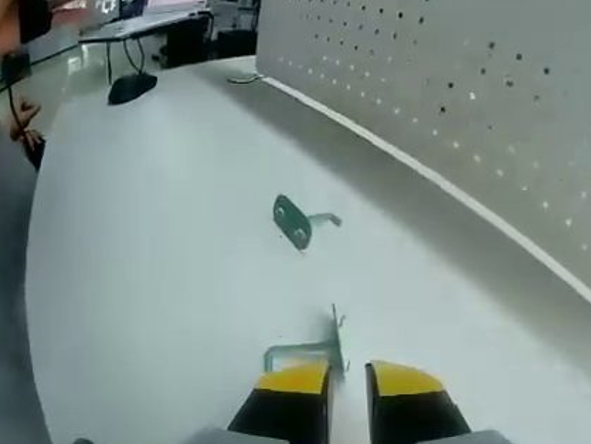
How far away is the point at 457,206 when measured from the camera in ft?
0.830

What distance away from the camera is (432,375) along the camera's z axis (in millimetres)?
138

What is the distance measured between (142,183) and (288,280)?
0.169 m

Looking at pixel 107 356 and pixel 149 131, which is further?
pixel 149 131

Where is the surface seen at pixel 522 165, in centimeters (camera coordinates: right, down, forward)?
(18.7, -4.8, 19.5)

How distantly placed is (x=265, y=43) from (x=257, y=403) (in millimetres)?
505

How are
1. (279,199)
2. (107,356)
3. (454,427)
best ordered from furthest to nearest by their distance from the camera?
(279,199) → (107,356) → (454,427)

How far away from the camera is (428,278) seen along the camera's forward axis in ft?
0.625

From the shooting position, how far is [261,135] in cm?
32.7

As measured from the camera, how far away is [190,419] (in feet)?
0.389

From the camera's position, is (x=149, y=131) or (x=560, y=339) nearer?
(x=560, y=339)

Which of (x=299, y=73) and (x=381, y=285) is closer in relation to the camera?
(x=381, y=285)

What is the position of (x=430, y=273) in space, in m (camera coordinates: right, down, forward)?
(0.094, 0.037, 0.194)

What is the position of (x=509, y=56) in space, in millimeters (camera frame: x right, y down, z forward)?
(163, -135, 166)

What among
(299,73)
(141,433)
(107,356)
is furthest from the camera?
(299,73)

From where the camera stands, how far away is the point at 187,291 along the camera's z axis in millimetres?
175

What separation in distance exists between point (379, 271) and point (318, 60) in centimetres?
29.4

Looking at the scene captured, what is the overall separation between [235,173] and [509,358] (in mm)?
262

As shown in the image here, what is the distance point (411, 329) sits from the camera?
0.161 m

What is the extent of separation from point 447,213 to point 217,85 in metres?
0.406

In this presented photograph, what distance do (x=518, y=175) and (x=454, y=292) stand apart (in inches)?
4.77

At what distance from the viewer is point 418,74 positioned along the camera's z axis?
246mm

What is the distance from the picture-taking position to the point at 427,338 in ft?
0.513
